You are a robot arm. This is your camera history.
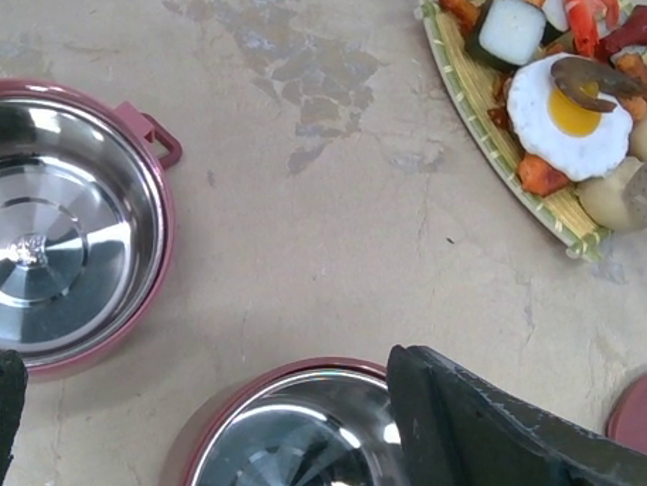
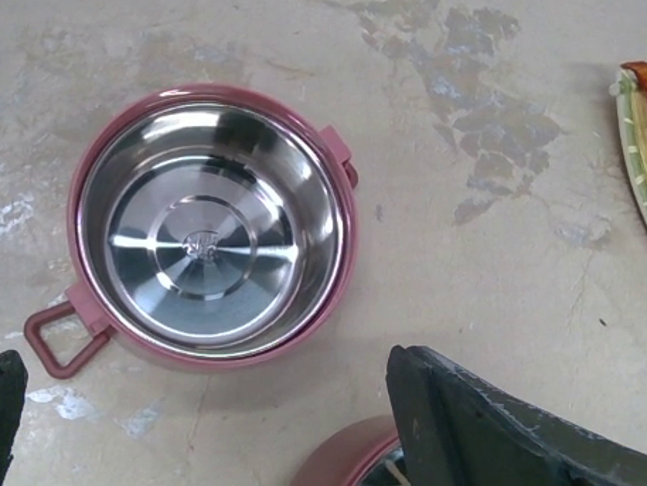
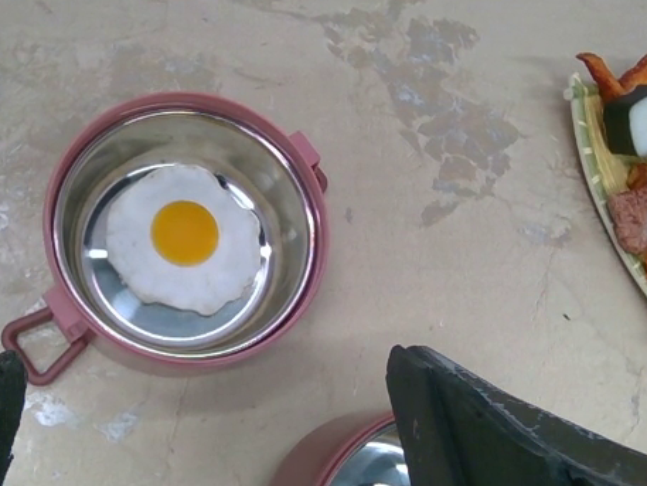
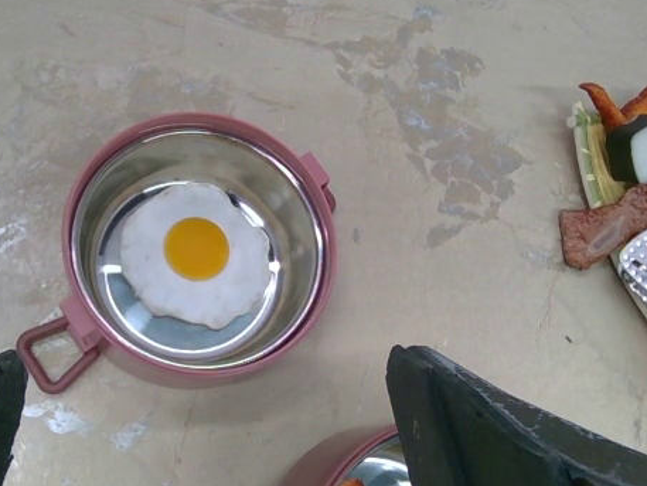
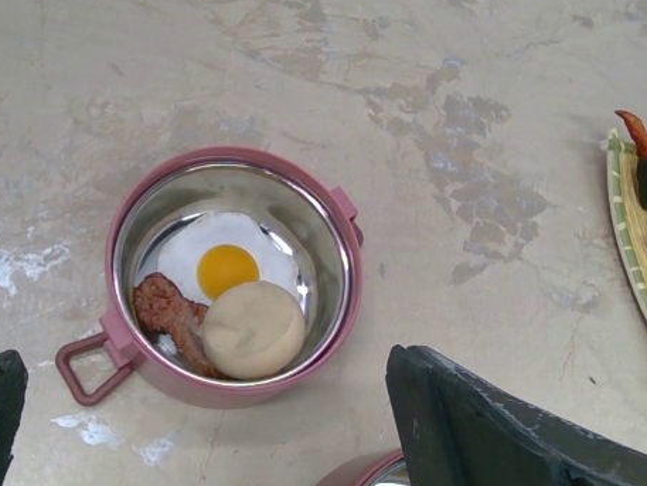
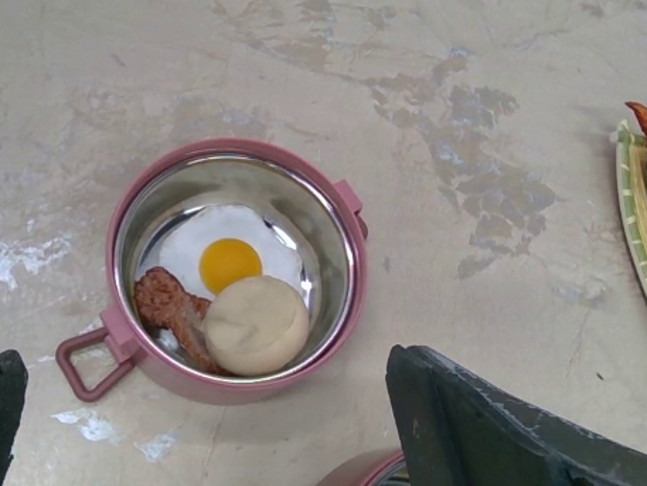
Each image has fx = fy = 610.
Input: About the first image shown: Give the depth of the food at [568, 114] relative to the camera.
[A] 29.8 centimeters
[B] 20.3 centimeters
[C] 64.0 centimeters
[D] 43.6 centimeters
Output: [D]
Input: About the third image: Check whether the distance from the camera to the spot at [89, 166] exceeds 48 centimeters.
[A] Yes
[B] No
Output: [B]
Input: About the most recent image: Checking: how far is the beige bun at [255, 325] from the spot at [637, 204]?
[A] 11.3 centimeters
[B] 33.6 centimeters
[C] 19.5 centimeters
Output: [B]
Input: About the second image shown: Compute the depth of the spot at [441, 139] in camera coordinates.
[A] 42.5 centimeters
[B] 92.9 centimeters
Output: [A]
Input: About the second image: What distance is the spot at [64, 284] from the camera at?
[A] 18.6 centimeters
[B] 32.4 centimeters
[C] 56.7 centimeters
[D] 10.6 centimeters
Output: [B]
